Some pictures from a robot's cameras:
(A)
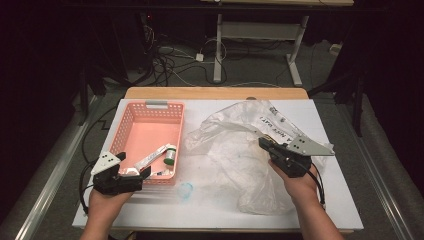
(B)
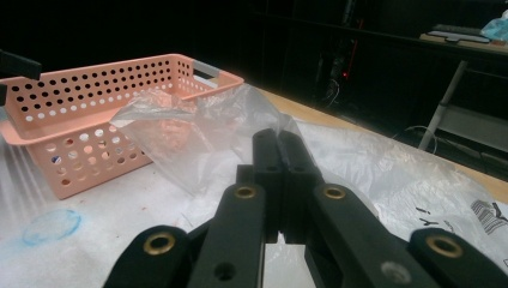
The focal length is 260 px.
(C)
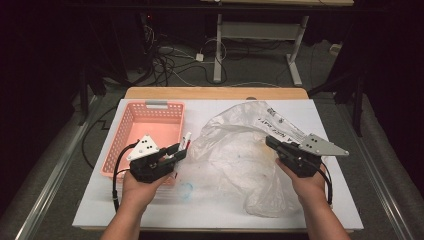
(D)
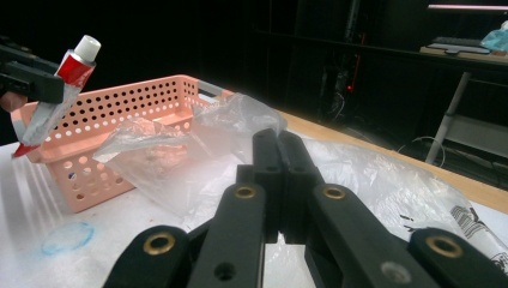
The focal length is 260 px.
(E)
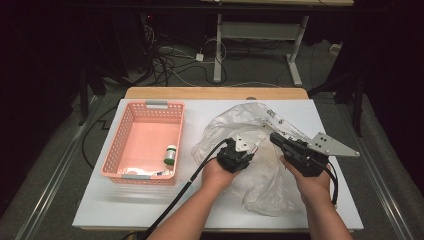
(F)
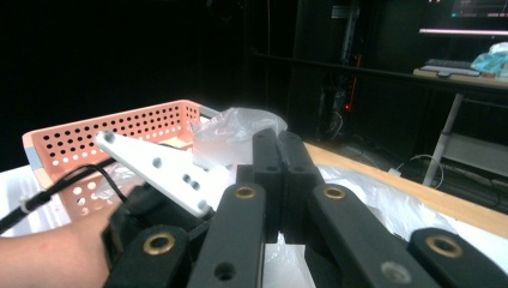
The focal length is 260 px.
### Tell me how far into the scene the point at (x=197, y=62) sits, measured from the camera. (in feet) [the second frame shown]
Approx. 1.6 feet

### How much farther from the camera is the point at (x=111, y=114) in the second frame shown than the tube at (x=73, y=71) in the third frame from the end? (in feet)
0.8 feet

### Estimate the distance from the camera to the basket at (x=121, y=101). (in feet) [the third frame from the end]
Approx. 1.6 feet

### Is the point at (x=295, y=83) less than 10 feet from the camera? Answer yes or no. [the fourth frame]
Yes

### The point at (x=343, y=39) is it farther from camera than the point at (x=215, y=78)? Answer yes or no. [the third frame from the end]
Yes

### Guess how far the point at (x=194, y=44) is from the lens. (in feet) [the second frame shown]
Approx. 4.7 feet

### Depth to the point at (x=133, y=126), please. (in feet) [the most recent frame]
Approx. 1.7 feet

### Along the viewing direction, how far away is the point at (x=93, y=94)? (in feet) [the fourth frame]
Approx. 1.5 feet

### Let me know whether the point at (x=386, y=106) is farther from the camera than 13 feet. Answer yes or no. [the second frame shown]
No

